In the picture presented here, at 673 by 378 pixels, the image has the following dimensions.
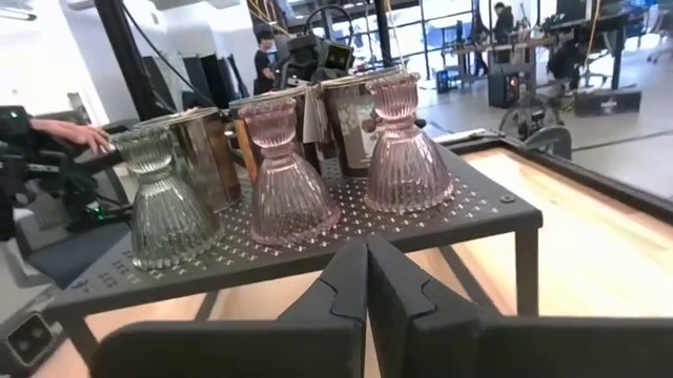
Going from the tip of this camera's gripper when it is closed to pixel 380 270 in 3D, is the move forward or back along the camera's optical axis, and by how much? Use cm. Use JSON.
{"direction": "back", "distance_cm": 2.7}

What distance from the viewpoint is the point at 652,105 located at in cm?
383.7

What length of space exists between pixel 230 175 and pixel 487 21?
527.3 cm

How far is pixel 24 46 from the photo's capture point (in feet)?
12.595

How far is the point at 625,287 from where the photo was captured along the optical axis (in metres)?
0.317

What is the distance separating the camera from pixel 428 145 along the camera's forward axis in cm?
25.1

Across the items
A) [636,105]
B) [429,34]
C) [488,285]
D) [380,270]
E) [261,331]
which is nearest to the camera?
[261,331]

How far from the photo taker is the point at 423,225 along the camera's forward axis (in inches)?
8.80

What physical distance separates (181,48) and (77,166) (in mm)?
4830

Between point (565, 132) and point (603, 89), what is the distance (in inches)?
178.39

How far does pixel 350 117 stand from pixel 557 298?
259 mm

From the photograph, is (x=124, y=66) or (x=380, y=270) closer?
(x=380, y=270)

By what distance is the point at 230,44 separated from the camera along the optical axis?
480.0 centimetres

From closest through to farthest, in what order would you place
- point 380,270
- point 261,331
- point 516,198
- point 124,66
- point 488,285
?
point 261,331
point 380,270
point 516,198
point 488,285
point 124,66

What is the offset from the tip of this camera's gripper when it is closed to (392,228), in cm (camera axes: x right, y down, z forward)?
(2.9, 0.5, 11.7)

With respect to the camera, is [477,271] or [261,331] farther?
[477,271]

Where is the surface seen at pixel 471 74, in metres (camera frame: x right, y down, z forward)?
(2.107, -1.810, 5.183)

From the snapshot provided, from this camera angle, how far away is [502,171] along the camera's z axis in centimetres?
62.3

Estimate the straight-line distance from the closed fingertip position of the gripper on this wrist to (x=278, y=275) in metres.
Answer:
0.121

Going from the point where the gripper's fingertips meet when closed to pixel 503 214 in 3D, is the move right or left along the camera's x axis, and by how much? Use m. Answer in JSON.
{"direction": "right", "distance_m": 0.097}

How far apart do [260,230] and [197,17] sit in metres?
5.384

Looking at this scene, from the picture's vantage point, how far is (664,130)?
3.104m

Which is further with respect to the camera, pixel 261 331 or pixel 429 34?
pixel 429 34

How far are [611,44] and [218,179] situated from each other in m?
5.532

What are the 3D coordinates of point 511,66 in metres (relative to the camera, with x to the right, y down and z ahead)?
(2.402, -1.700, 4.572)

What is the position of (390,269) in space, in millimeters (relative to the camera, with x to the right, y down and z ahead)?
(13, 18, 80)

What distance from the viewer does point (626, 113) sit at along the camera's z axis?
3.733 m
